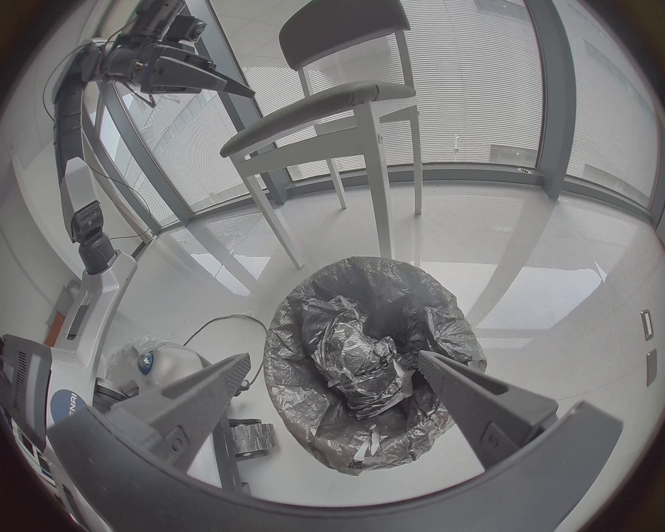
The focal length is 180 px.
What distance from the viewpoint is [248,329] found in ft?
1.746

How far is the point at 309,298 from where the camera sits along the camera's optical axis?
0.804ft

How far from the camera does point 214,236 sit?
1122 millimetres

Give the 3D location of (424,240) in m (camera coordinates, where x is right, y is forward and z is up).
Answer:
(0.306, 0.551, 0.085)

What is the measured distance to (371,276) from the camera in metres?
0.226

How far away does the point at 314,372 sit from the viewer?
20.9 cm

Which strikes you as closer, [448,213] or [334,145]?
[334,145]

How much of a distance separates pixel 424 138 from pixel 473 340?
0.932 m

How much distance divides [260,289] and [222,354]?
262mm

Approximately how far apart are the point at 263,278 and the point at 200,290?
0.408 m

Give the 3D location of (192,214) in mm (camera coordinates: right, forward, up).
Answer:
(-1557, 1642, 575)

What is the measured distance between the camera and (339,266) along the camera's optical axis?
0.835ft

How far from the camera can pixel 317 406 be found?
0.519ft

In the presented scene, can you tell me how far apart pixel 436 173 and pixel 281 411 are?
0.984 metres

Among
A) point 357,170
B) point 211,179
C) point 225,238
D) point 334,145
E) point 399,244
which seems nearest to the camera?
point 334,145

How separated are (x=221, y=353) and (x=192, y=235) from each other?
134.1 cm

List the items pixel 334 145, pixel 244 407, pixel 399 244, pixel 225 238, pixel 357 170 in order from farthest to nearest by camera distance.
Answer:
pixel 225 238
pixel 357 170
pixel 399 244
pixel 244 407
pixel 334 145

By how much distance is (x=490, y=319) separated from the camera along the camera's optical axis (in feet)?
1.088

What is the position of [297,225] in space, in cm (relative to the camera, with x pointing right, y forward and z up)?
(-16.5, 83.5, 19.0)

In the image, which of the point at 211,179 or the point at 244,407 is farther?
the point at 211,179

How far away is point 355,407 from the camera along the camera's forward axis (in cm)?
17.4

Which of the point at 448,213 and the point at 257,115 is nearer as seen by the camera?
the point at 448,213

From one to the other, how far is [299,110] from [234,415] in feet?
2.172
